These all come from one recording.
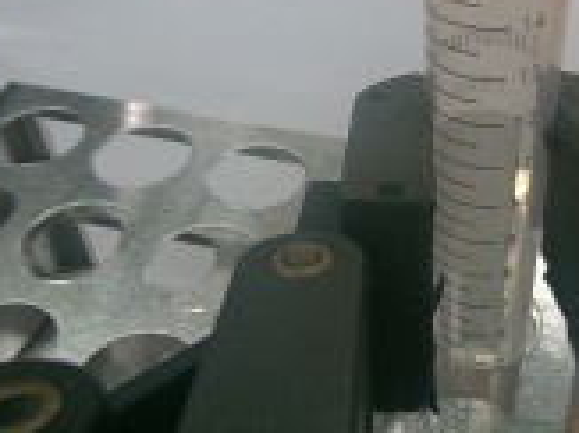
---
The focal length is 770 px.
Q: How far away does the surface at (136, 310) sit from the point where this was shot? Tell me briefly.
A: About 123 mm.
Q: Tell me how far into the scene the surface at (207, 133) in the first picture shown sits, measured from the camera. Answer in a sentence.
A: It's roughly 161 mm from the lens.
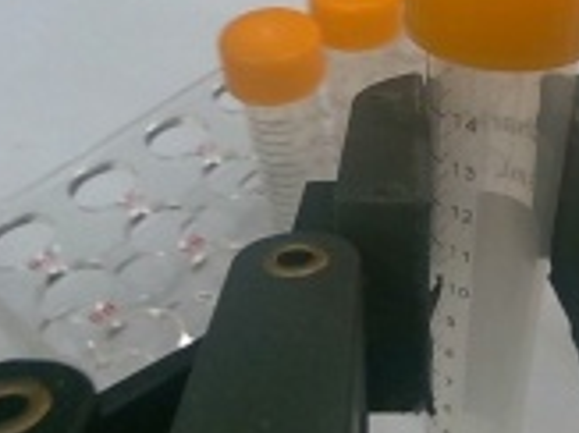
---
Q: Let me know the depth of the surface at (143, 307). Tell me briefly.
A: About 185 mm.
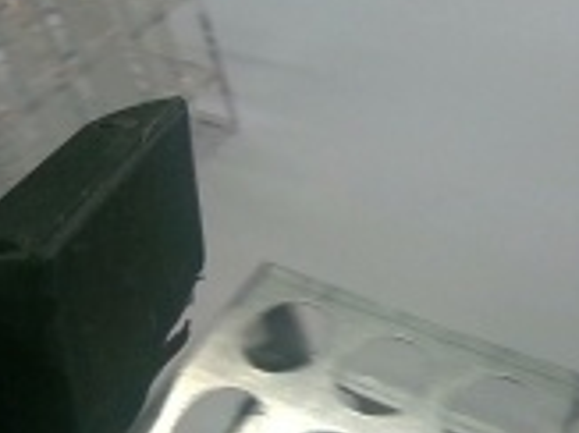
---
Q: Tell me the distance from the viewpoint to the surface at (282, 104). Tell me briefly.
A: About 352 mm from the camera.
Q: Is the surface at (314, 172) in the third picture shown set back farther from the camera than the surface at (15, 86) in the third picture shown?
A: Yes.
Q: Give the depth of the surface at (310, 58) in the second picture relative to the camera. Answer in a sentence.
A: That's 154 mm.
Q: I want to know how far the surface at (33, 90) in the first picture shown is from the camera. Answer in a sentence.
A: The camera is 175 mm from the surface at (33, 90) in the first picture shown.
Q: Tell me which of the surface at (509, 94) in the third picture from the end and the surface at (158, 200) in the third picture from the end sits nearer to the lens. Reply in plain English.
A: Looks like the surface at (509, 94) in the third picture from the end.
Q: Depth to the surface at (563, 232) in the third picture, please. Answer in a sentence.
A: The camera is 262 mm from the surface at (563, 232) in the third picture.
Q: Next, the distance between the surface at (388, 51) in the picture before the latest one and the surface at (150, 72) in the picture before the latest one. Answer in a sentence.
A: I get 215 mm.
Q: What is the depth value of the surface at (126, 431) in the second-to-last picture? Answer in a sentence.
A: It's 69 mm away.
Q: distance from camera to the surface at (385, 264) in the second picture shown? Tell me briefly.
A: About 73 mm.
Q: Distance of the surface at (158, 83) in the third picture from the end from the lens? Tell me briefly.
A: Depth: 303 mm.
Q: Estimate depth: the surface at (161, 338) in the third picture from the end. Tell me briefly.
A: Roughly 118 mm.
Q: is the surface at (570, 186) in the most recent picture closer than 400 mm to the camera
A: Yes.
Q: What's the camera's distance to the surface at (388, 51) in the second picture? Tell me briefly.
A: Around 171 mm.
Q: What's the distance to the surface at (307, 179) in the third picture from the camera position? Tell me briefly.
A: Close to 311 mm.
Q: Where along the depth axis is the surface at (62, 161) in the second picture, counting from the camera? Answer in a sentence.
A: I'd say 331 mm.
